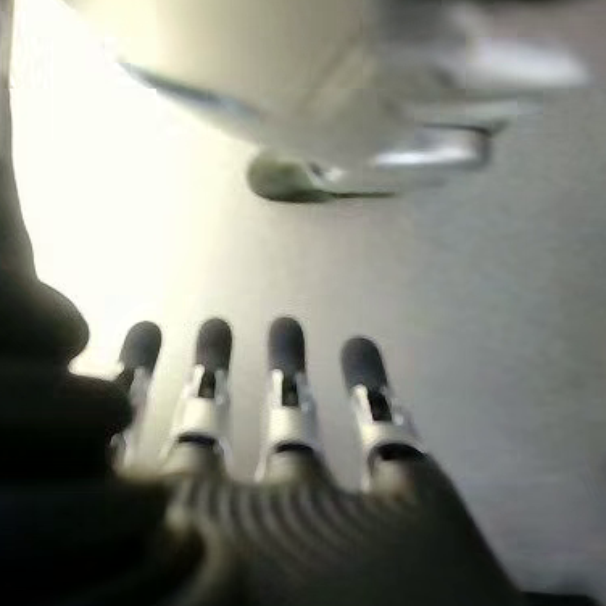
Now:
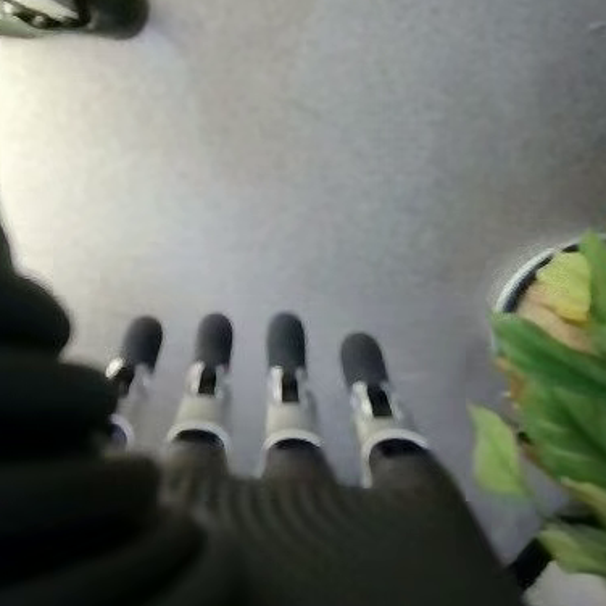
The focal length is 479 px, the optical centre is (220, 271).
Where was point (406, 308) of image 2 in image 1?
[540, 413]
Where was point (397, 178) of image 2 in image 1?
[522, 296]
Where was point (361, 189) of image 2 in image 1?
[489, 305]
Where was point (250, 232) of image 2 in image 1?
[389, 342]
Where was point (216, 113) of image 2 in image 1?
[361, 248]
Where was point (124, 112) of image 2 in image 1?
[289, 249]
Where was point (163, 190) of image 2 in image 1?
[316, 308]
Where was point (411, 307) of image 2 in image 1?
[545, 411]
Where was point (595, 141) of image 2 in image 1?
out of view
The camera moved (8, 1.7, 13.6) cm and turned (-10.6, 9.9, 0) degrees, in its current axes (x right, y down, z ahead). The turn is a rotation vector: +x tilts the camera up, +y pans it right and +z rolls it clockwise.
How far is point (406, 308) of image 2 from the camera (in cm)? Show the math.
Same point in image 1: (540, 413)
Lens distortion: small
Corrected for the turn = (540, 413) rotated by (10.6, -9.9, 0) degrees = (423, 312)
Disparity in x = 423 - 406 = 17 px
Pixels from centre = 423 - 220 = 203 px
Depth = (focal length * move right - pixels from centre * move ahead) / disparity = (479 * 8 - 203 * 13.6) / 17 = (3832 - 2760.8) / 17 = 1071.2 / 17 = 63.0 cm
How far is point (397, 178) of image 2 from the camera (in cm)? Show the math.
Same point in image 1: (522, 296)
Lens distortion: small
Corrected for the turn = (522, 296) rotated by (10.6, -9.9, 0) degrees = (418, 208)
Disparity in y = 208 - 178 = 30 px
Pixels from centre = 208 - 271 = -63 px
Depth = (focal length * move down - pixels from centre * move ahead) / disparity = (479 * 1.7 - (-63) * 13.6) / 30 = (814.3 - (-856.8)) / 30 = 1671.1 / 30 = 55.7 cm
